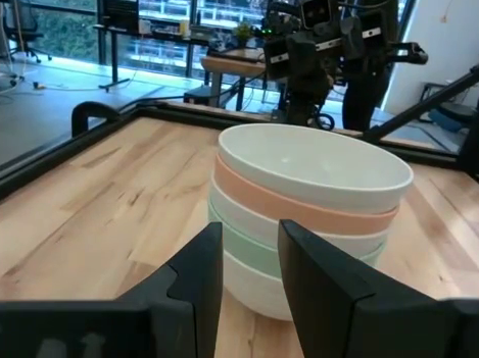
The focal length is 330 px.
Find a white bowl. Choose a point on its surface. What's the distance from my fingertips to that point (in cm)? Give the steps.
Where the fingertips would meet: pixel (249, 235), depth ~ 11.0 cm
White bowl: pixel (314, 164), depth ~ 31.2 cm
Forward = object depth - fingertip depth = 31.2 - 11.0 = 20.2 cm
Right of the fingertips ~ 8.0 cm
Down from the fingertips ~ -3.1 cm
Total distance = sqrt(forward**2 + right**2 + down**2) = sqrt(20.2**2 + 8.0**2 + (-3.1)**2) = 21.9 cm
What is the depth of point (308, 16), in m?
0.535
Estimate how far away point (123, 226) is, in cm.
38.6
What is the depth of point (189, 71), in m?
4.232
